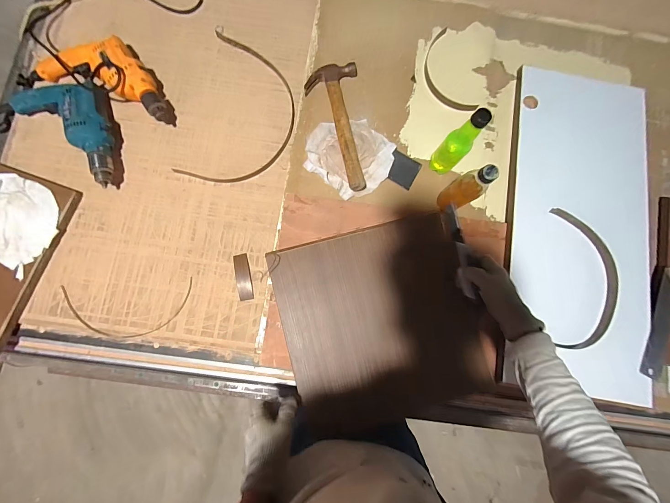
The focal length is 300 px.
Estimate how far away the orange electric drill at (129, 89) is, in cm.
67.0
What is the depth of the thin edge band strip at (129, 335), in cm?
63.0
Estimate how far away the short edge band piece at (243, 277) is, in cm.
65.1
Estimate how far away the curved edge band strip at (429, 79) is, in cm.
74.0
